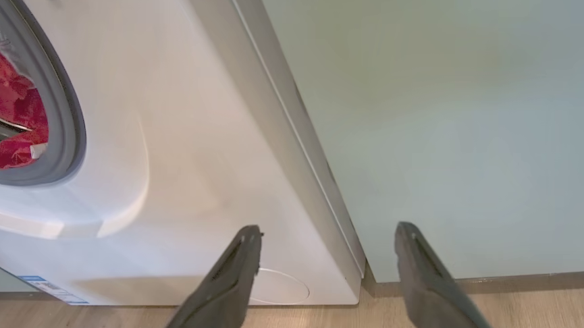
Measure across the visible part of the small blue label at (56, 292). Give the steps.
True size ≈ 12.0 cm
Edge pixels: (24, 275), (81, 305)
Size in pixels = sqrt((81 - 24)^2 + (305 - 275)^2) = 64 px
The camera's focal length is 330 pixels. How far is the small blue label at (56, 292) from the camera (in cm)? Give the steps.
Distance from the camera = focal length * true size / size in pixels = 330 * 12.0 / 64 = 61.9 cm
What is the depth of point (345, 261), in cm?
39.7
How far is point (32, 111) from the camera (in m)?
0.308
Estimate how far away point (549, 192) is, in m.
0.260
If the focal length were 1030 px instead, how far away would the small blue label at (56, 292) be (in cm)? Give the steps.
Distance from the camera = focal length * true size / size in pixels = 1030 * 12.0 / 64 = 193.1 cm
